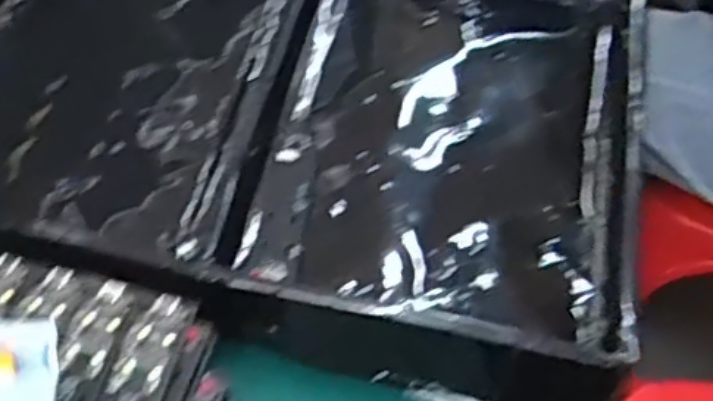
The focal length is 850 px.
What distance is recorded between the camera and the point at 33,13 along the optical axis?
19.79 inches

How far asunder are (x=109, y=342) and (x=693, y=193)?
2.183 ft

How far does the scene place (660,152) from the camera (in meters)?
0.857

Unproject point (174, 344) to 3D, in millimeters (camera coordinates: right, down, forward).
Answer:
(-76, 60, 346)

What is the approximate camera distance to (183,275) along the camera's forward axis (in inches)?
14.61

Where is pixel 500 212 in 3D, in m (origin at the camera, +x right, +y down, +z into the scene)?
(0.071, 0.006, 0.444)

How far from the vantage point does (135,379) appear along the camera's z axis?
334mm

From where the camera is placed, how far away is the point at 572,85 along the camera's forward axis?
1.594ft

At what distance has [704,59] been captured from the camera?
0.831 metres

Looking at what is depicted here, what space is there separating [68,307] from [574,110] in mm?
285

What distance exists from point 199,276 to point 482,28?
0.798 ft

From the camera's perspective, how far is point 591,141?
0.462 meters

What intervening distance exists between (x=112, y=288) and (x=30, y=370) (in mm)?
104

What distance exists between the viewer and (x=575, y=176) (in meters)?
0.451

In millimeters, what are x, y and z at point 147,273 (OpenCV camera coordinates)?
(-93, 33, 367)

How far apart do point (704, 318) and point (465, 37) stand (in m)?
0.853

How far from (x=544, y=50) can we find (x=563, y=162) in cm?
8.4

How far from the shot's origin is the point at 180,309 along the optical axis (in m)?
0.353
